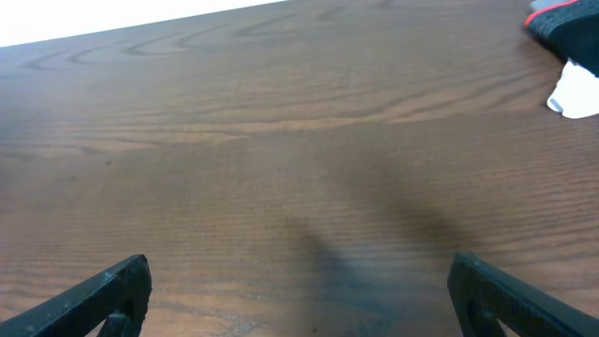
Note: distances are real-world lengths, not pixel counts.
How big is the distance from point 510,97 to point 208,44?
0.42 meters

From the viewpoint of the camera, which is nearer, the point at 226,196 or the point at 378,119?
the point at 226,196

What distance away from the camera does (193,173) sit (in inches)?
11.92

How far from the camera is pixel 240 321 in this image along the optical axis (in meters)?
0.21

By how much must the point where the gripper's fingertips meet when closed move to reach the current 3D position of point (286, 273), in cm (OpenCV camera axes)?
(-0.7, 4.3, 12.7)

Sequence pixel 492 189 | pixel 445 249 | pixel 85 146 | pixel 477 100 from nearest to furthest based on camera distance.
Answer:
pixel 445 249, pixel 492 189, pixel 477 100, pixel 85 146

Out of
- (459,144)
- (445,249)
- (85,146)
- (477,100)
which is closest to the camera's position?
(445,249)

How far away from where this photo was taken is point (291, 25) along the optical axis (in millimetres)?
476

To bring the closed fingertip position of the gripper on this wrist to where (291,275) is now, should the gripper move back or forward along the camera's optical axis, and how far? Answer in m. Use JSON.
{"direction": "forward", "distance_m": 0.126}

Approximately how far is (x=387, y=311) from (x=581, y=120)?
0.818 feet

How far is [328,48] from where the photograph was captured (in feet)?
1.36

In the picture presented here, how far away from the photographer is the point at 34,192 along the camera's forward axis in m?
0.32

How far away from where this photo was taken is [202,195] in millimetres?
283

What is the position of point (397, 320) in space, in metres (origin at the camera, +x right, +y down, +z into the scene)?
(0.064, 0.097, 0.191)

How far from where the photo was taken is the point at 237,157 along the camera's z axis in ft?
1.01

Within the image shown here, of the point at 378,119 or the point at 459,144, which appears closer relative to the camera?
the point at 459,144

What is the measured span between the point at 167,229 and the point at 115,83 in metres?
0.30

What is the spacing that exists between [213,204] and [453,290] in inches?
8.56

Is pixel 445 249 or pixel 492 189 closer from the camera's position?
pixel 445 249

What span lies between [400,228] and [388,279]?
4.1cm

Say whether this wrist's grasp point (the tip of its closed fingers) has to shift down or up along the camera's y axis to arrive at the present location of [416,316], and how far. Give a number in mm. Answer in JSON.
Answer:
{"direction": "down", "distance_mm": 60}

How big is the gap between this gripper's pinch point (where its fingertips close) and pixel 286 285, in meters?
0.13

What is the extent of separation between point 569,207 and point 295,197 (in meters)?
0.20

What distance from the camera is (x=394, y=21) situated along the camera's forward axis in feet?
1.43

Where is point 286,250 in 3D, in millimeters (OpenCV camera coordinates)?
(-8, 64, 234)

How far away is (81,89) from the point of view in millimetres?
452

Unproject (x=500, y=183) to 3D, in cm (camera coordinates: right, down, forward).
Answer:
(16.3, 1.3, 24.1)
